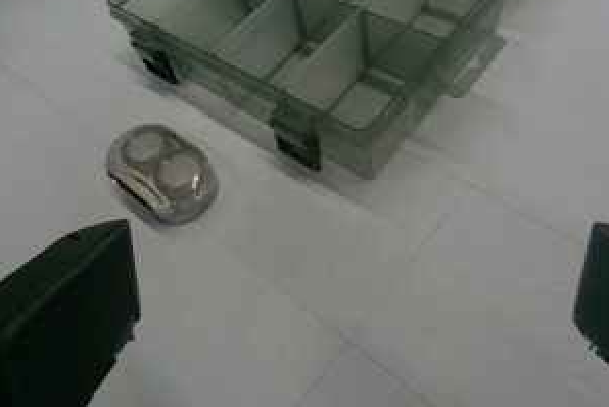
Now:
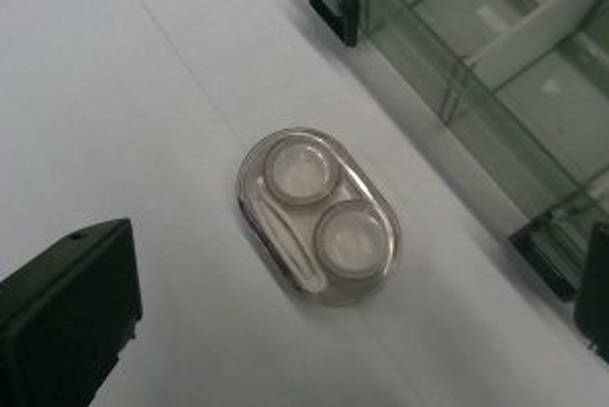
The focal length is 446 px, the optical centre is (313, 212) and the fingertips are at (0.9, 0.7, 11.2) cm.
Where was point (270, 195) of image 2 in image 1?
[130, 167]
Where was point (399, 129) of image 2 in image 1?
[211, 118]
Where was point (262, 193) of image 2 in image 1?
[125, 168]
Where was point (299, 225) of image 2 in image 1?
[149, 177]
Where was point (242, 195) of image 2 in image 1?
[113, 173]
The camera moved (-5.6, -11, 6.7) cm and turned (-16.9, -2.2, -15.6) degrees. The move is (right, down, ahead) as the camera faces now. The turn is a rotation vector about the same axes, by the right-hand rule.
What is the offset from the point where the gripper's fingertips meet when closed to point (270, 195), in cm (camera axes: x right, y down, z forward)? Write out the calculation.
Match in image 1: (130, 167)
Lens distortion: small
Without the rotation = (130, 167) rotated by (16.9, 2.2, 15.6) degrees = (172, -22)
Parallax in y = -22 - 195 = -217 px
Pixels from centre = -22 - 212 = -234 px
Depth = (focal length * move down - pixels from centre * move ahead) / parallax = (446 * (-11) - (-234) * 6.7) / (-217) = (-4906 - (-1567.8)) / (-217) = -3338.2 / (-217) = 15.4 cm
Right of the camera = (x - centre x) * depth / focal length = (270 - 313) * 15.4 / 446 = -1.5 cm
Down from the camera = (y - centre y) * depth / focal length = (195 - 212) * 15.4 / 446 = -0.6 cm
From the fingertips = (right, down, depth) - fingertips = (-1.5, -0.6, 15.4) - (0.9, 0.7, 11.2) = (-2.4, -1.3, 4.2) cm
Would closing now pinch that exact spot? no
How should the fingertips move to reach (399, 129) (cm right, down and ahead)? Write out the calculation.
Match in image 1: (211, 118)
Lens distortion: small
Without the rotation = (211, 118) rotated by (16.9, 2.2, 15.6) degrees = (269, -56)
Parallax in y = -56 - 129 = -185 px
Pixels from centre = -56 - 212 = -268 px
Depth = (focal length * move down - pixels from centre * move ahead) / parallax = (446 * (-11) - (-268) * 6.7) / (-185) = (-4906 - (-1795.6)) / (-185) = -3110.4 / (-185) = 16.8 cm
Right of the camera = (x - centre x) * depth / focal length = (399 - 313) * 16.8 / 446 = 3.2 cm
Down from the camera = (y - centre y) * depth / focal length = (129 - 212) * 16.8 / 446 = -3.1 cm
From the fingertips = (right, down, depth) - fingertips = (3.2, -3.1, 16.8) - (0.9, 0.7, 11.2) = (2.3, -3.8, 5.6) cm
Would closing now pinch that exact spot? no
